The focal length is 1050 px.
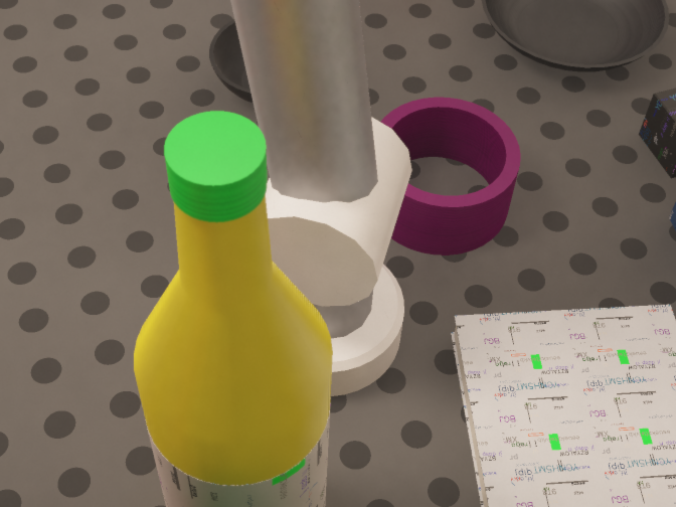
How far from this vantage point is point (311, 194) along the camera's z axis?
491 mm

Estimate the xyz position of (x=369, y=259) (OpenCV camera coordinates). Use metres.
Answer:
(0.015, 0.003, 0.498)

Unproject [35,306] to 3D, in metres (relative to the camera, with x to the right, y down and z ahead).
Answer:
(-0.183, 0.032, 0.636)

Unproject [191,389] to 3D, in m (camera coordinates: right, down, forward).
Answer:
(-0.052, 0.048, 0.371)

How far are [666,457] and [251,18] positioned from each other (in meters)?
0.329

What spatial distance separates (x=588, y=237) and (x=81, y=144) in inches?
13.61

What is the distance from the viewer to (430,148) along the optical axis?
713 mm

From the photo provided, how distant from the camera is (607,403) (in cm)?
58.5

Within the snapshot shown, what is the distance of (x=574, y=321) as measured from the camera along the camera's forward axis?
61.8cm

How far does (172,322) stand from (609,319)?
33.5 centimetres

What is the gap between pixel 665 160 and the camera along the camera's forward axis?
71.5cm

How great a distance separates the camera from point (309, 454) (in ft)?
1.371

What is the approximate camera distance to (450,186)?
2.311 feet

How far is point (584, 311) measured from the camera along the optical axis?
623 mm

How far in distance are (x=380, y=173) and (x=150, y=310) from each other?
0.194 metres

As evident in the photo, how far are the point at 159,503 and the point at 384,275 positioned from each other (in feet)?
0.592

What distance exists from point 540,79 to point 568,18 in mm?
71

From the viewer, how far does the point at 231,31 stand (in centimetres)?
75.3
